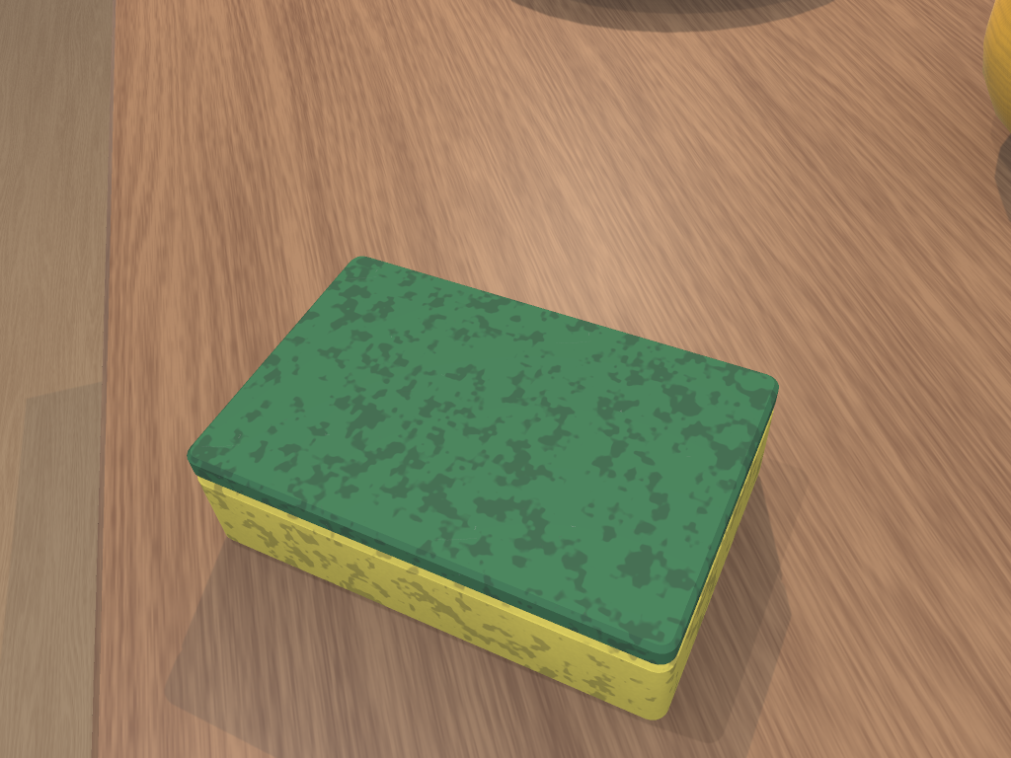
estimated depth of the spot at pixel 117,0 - 37.6 cm.
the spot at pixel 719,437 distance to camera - 17.9 cm.
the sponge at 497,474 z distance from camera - 17.6 cm.
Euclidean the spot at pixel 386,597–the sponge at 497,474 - 3.5 cm.
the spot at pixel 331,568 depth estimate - 18.9 cm.
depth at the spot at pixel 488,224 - 27.0 cm.
